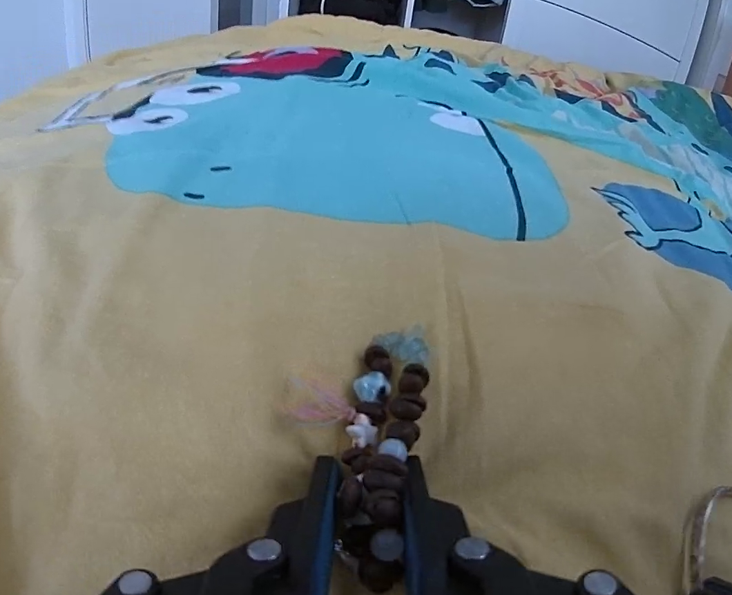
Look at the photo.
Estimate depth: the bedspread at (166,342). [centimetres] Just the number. 13
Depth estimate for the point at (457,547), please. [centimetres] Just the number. 7
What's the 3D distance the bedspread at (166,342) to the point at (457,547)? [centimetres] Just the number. 11
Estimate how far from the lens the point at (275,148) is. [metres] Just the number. 0.25
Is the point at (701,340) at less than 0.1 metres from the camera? nope
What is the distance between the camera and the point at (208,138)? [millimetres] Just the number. 265
